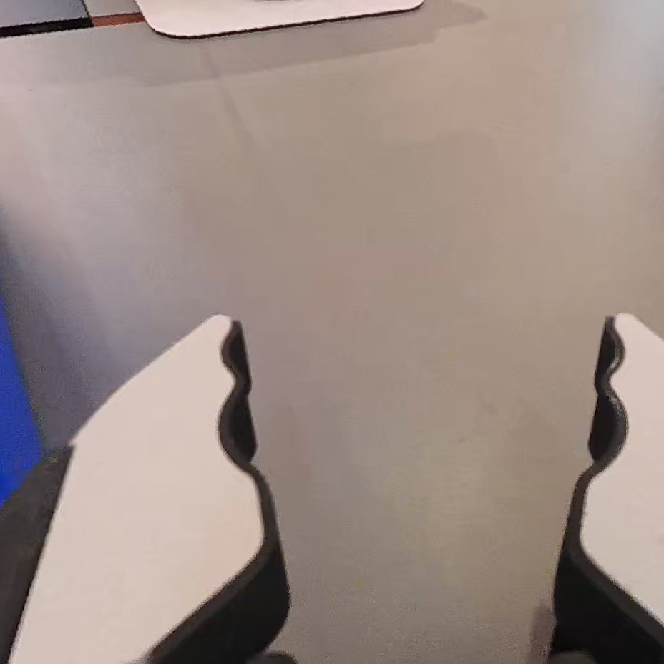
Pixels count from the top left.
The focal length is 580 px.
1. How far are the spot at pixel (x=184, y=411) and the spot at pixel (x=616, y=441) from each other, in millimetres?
70 millimetres
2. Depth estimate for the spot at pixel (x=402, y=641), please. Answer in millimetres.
165 millimetres
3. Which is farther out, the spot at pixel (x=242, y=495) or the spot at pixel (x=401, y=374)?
the spot at pixel (x=401, y=374)
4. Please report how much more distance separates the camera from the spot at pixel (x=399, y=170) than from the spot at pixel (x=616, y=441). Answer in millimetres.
250 millimetres
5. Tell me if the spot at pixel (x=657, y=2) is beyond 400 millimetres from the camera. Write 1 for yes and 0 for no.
1
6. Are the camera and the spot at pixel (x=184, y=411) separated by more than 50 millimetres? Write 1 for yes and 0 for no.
1
